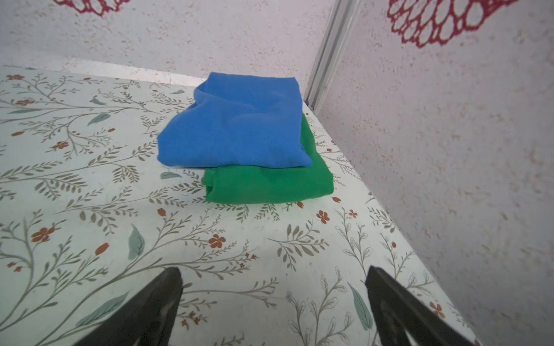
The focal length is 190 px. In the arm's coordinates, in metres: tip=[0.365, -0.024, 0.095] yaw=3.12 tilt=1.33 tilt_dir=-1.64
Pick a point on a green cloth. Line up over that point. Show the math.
Green cloth: pixel (235, 184)
Going straight down, the gripper lands at: (251, 327)
Error right in the picture: about -0.030 m
Error up in the picture: about 0.106 m
Picture right, in the arm's axes = (cos(yaw), sin(yaw)) = (cos(3.12), sin(3.12)) = (-1.000, 0.022)
Picture up, in the arm's axes = (-sin(yaw), cos(yaw)) = (-0.022, -1.000)
Move = error right * picture right + error up * picture up = -0.030 * (-1.000, 0.022) + 0.106 * (-0.022, -1.000) = (0.028, -0.107) m
Goal = tip + move = (0.365, -0.024) + (0.028, -0.107) = (0.393, -0.131) m
Distance to move = sqrt(0.028^2 + (-0.107)^2) = 0.111 m
Already lined up (within 0.02 m)? 0.111 >= 0.02, so no
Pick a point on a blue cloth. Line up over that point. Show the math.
Blue cloth: pixel (241, 125)
Going straight down, the gripper lands at: (251, 327)
Error right in the picture: about -0.033 m
Error up in the picture: about 0.138 m
Picture right, in the arm's axes = (cos(yaw), sin(yaw)) = (cos(3.12), sin(3.12)) = (-1.000, 0.022)
Picture up, in the arm's axes = (-sin(yaw), cos(yaw)) = (-0.022, -1.000)
Move = error right * picture right + error up * picture up = -0.033 * (-1.000, 0.022) + 0.138 * (-0.022, -1.000) = (0.030, -0.139) m
Goal = tip + move = (0.365, -0.024) + (0.030, -0.139) = (0.395, -0.163) m
Distance to move = sqrt(0.030^2 + (-0.139)^2) = 0.142 m
Already lined up (within 0.02 m)? 0.142 >= 0.02, so no
